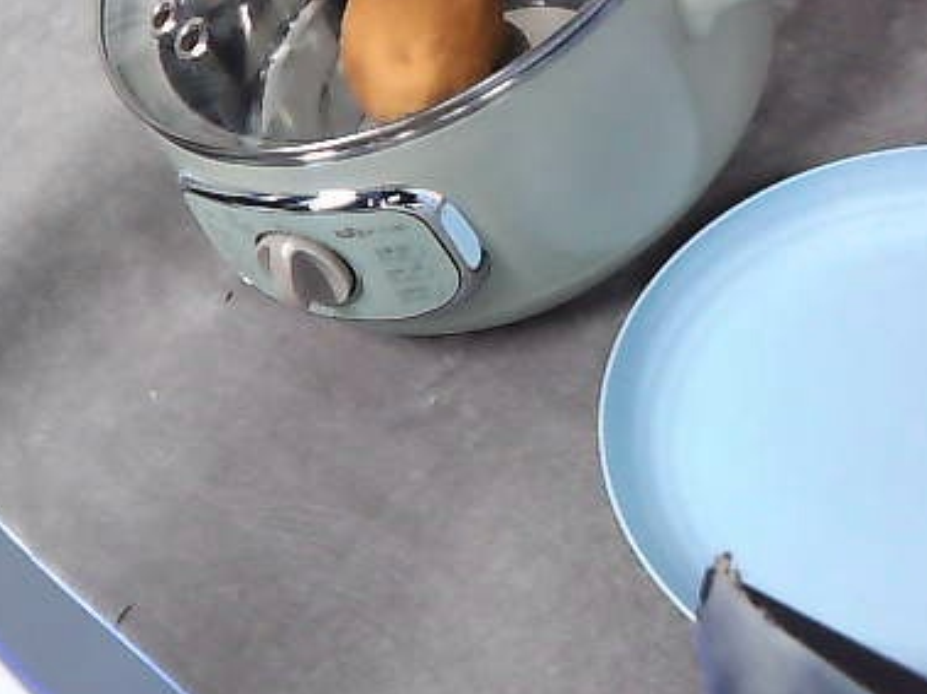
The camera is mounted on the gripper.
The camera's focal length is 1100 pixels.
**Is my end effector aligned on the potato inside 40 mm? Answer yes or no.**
No.

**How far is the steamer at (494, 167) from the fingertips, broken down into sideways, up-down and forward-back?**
Right: 59 mm / up: 8 mm / forward: 247 mm.

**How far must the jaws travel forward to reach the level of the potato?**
~325 mm.

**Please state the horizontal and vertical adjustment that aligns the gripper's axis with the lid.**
Left: 28 mm / up: 45 mm.

